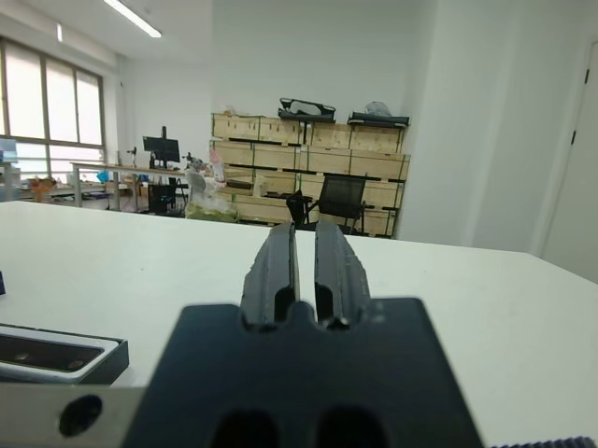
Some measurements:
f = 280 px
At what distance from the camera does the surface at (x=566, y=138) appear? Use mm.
The surface at (x=566, y=138) sits about 2211 millimeters away.

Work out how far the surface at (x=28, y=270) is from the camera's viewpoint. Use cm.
Depth: 34.0 centimeters.

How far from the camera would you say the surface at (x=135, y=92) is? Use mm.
Somewhere near 4252 millimeters.

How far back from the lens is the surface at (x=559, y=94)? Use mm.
Approximately 2170 millimeters.

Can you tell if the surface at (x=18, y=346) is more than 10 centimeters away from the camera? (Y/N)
Y

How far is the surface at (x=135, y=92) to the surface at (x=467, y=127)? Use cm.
It's about 465.1 centimeters.

